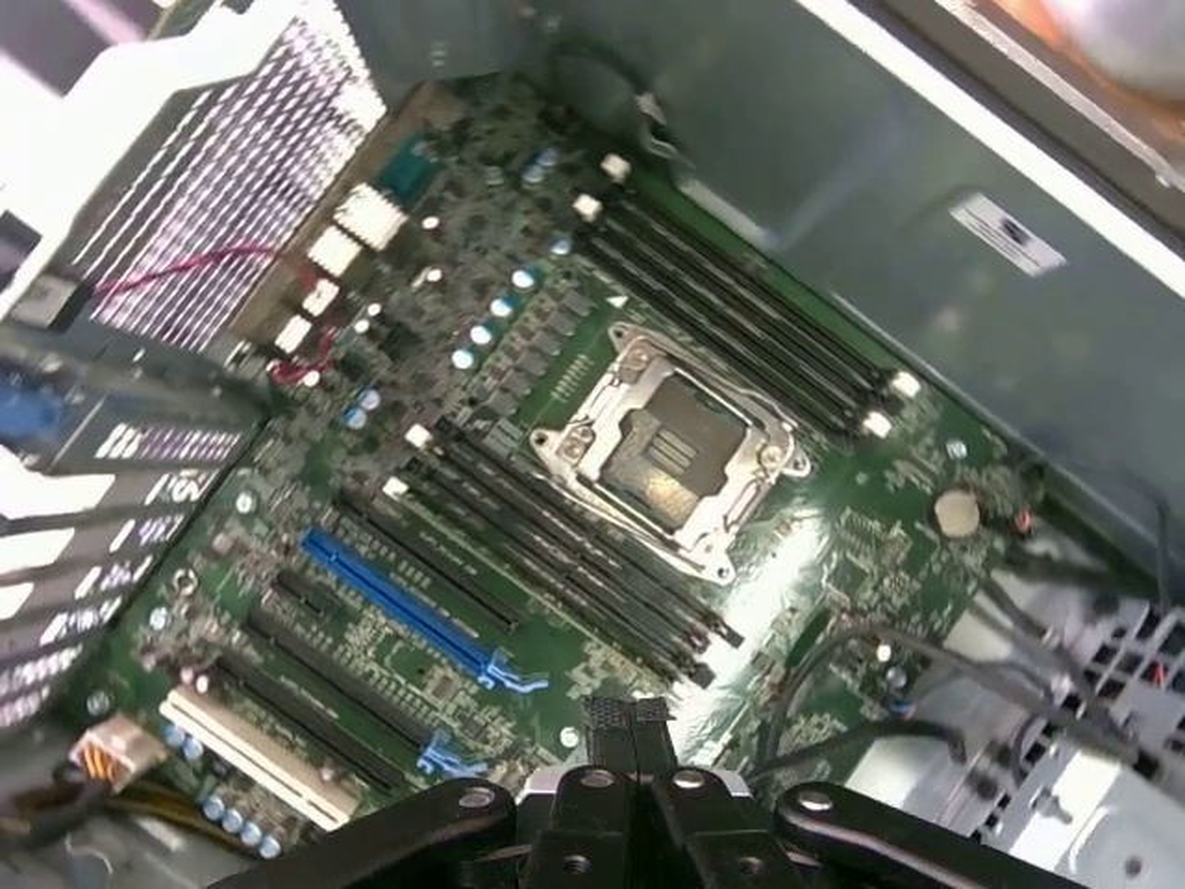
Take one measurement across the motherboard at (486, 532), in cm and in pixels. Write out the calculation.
Physical span ≈ 25.2 cm
Opposite edges: (266, 371), (755, 730)
Span in the image = √((755 − 266)² + (730 − 371)²) = 607 px
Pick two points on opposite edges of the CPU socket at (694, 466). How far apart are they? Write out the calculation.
Physical span ≈ 8.3 cm
Opposite edges: (589, 396), (756, 507)
Span in the image = √((756 − 589)² + (507 − 396)²) = 201 px
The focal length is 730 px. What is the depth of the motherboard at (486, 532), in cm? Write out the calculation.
Depth = focal length × physical span / span in the image = 730 × 25.2 / 607 = 30.3 cm
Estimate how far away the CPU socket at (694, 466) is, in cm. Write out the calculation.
Depth = focal length × physical span / span in the image = 730 × 8.3 / 201 = 30.1 cm
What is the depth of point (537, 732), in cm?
30.2
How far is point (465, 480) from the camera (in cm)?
30.0
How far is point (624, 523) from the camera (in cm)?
30.1
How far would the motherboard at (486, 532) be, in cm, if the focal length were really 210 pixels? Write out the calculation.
Depth = focal length × physical span / span in the image = 210 × 25.2 / 607 = 8.7 cm
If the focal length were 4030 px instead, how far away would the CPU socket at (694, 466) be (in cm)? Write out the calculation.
Depth = focal length × physical span / span in the image = 4030 × 8.3 / 201 = 166.4 cm
